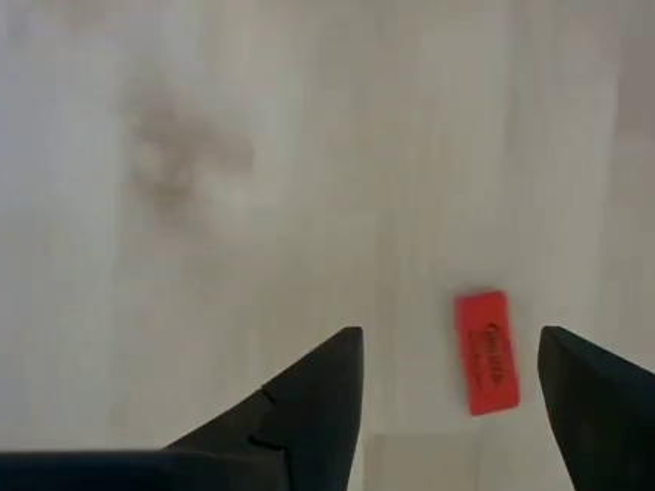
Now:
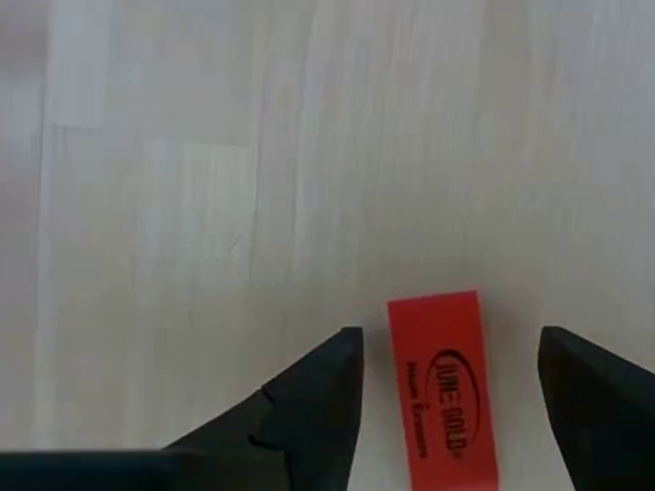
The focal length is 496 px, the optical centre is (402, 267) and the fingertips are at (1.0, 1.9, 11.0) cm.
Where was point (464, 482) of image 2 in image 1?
[501, 400]
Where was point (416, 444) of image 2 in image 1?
[473, 378]
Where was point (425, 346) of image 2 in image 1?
[477, 321]
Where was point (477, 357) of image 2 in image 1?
[505, 327]
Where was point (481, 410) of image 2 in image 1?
[509, 358]
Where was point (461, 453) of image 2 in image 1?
[499, 382]
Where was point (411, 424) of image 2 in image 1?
[470, 366]
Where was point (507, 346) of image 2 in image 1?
[522, 320]
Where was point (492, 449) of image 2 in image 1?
[516, 380]
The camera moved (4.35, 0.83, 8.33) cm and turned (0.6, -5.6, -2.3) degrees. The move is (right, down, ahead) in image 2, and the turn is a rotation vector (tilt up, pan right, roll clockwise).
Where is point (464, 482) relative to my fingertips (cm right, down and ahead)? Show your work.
Same point in image 1: (501, 400)
Lens distortion: small
With the camera's turn undone = (501, 400) rotated by (-0.6, 5.6, 2.3) degrees = (547, 414)
Parallax in x = 547 - 464 = 83 px
Pixels from centre = 547 - 402 = 145 px
Depth = (focal length * move right - pixels from centre * move ahead) / parallax = (496 * 4.35 - 145 * 8.33) / 83 = (2157.6 - 1207.85) / 83 = 949.75 / 83 = 11.4 cm
Right of the camera = (x - centre x) * depth / focal length = (464 - 402) * 11.4 / 496 = 1.4 cm
Down from the camera = (y - centre y) * depth / focal length = (482 - 267) * 11.4 / 496 = 4.9 cm
From the fingertips = (right, down, depth) - fingertips = (1.4, 4.9, 11.4) - (1.0, 1.9, 11.0) = (0.4, 3.0, 0.4) cm
Would the fingertips close on that exact spot? no
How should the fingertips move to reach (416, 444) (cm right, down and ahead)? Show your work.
Same point in image 1: (473, 378)
Lens distortion: small
With the camera's turn undone = (473, 378) rotated by (-0.6, 5.6, 2.3) degrees = (519, 389)
Parallax in x = 519 - 416 = 103 px
Pixels from centre = 519 - 402 = 117 px
Depth = (focal length * move right - pixels from centre * move ahead) / parallax = (496 * 4.35 - 117 * 8.33) / 103 = (2157.6 - 974.61) / 103 = 1182.99 / 103 = 11.5 cm
Right of the camera = (x - centre x) * depth / focal length = (416 - 402) * 11.5 / 496 = 0.3 cm
Down from the camera = (y - centre y) * depth / focal length = (444 - 267) * 11.5 / 496 = 4.1 cm
From the fingertips = (right, down, depth) - fingertips = (0.3, 4.1, 11.5) - (1.0, 1.9, 11.0) = (-0.7, 2.2, 0.5) cm
Would the fingertips close on that exact spot? no
